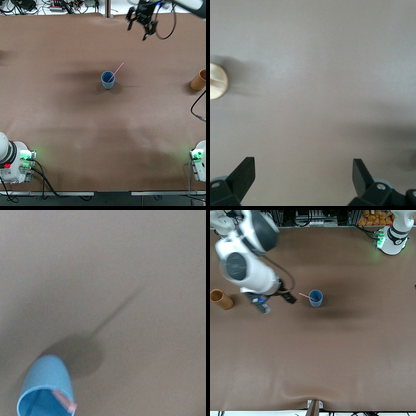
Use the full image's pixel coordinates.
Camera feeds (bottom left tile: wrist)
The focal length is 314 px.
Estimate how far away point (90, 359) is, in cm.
50.3
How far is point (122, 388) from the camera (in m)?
0.533
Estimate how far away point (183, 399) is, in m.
0.555
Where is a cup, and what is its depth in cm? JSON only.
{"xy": [48, 397], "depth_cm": 47.9}
